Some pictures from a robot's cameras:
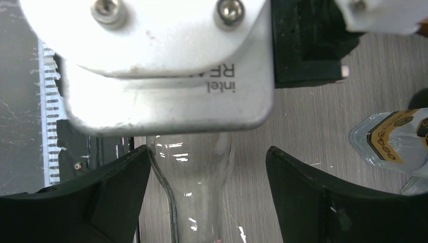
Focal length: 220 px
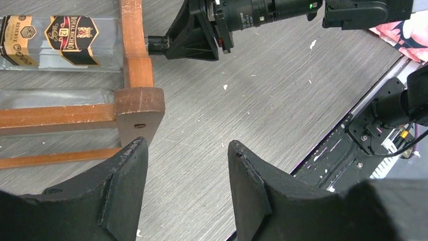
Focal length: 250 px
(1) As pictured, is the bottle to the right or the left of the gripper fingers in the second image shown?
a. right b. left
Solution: b
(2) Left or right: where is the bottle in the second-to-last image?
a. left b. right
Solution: b
